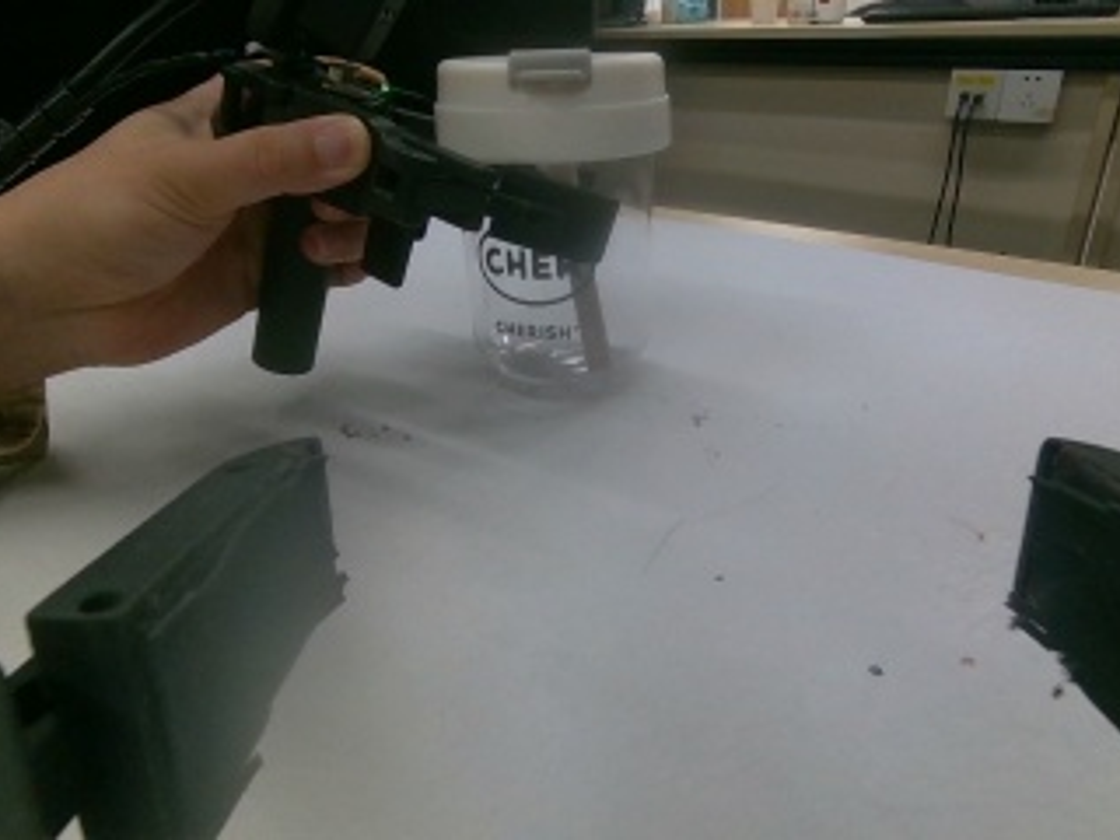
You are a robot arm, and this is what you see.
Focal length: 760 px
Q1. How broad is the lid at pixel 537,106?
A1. Approximately 0.034 metres.

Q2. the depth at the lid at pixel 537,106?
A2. Approximately 0.244 metres.

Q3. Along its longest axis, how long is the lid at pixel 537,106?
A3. Approximately 0.078 metres.

